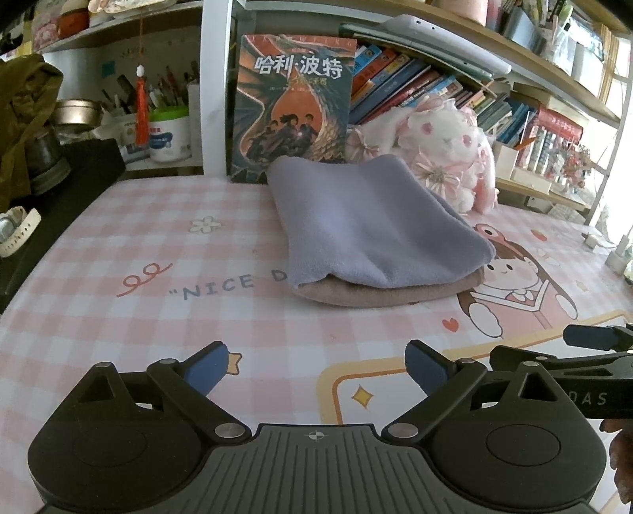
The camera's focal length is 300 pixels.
Prompt: At what distance from the camera does the spot at (393, 165) appear?
Response: Around 345 millimeters.

Prompt: Compare the depth of the spot at (264, 288) and the spot at (499, 81); which is closer to the camera?
Response: The spot at (264, 288).

Prompt: Estimate the depth separation of the spot at (543, 174) relative to the spot at (254, 325).
Response: Around 296 millimeters.

Prompt: Find the real distance, not the image one, between the spot at (499, 81) and the spot at (211, 171).
Response: Around 658 millimeters.

